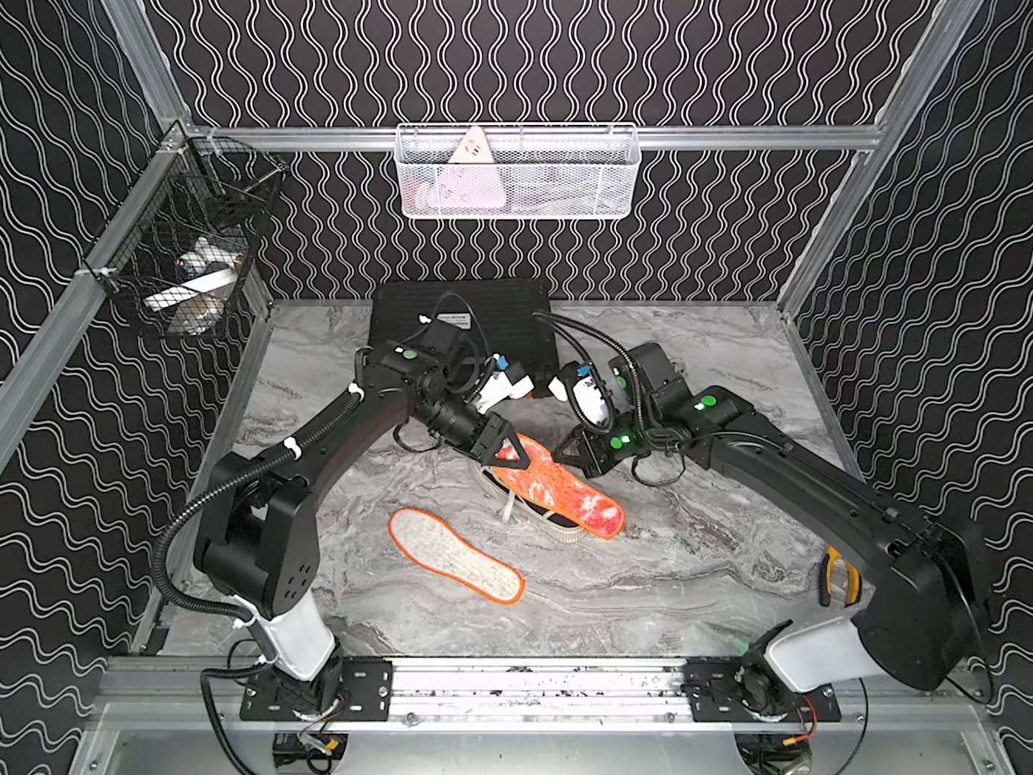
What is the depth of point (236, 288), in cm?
76.1
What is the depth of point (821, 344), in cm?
115.1
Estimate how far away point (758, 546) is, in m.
0.889
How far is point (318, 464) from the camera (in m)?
0.498
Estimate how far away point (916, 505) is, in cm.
87.5
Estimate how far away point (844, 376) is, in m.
1.078
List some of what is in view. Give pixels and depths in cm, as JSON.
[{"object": "white insole orange edge", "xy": [427, 538], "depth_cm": 89.1}, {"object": "white wire basket", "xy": [468, 170], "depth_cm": 94.1}, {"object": "pink triangular card", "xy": [483, 187], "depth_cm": 88.9}, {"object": "white items in black basket", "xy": [205, 275], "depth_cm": 76.4}, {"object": "black wire basket", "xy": [177, 262], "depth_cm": 85.4}]
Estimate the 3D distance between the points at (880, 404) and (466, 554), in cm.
76.4
